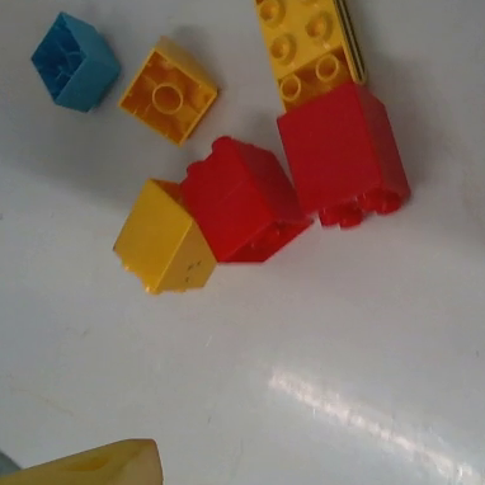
Between the yellow lego at column 172, row 93 and the blue lego at column 75, row 64, the one closer to the gripper's fingertips is the yellow lego.
For the red lego at column 349, row 175 to get to the yellow lego at column 172, row 93, it must be dragged across the image to the left.
Toward the red lego at column 349, row 175, the yellow lego at column 172, row 93 must move in the image in this vertical direction: down.
Judged by distance to the camera, the blue lego at column 75, row 64 versus the red lego at column 349, row 175 is farther.
